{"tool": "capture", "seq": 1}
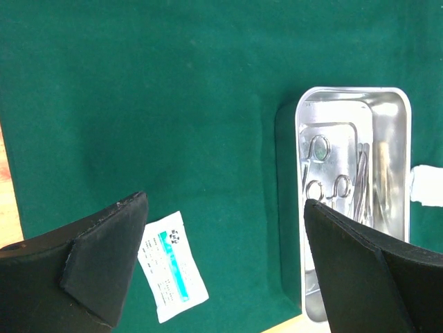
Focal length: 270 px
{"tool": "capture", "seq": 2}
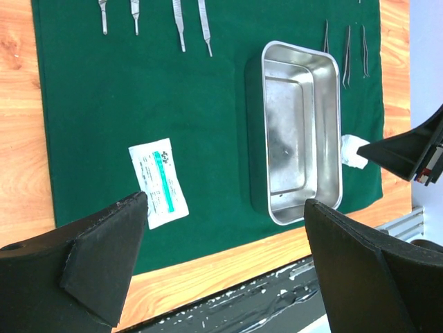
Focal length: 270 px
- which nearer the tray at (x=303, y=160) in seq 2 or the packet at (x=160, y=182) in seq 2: The packet
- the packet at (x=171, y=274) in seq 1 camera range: 24.6 centimetres
